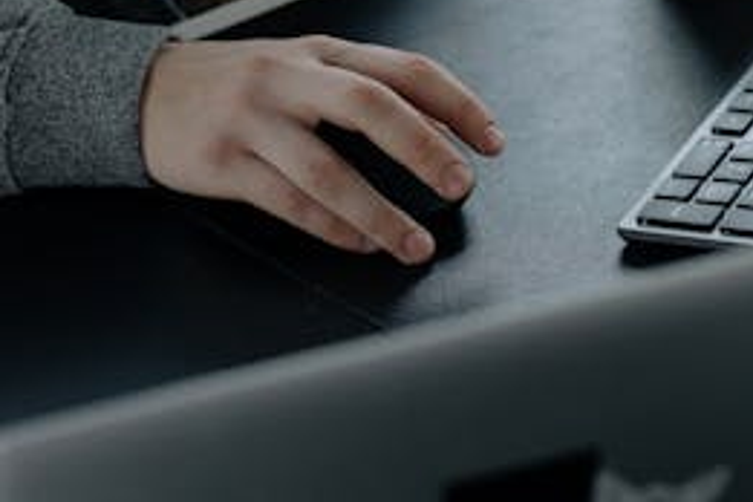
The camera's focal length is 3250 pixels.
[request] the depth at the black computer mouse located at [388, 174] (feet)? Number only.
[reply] 5.2
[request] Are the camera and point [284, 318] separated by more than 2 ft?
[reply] yes
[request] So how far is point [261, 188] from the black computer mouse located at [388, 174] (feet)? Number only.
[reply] 0.2
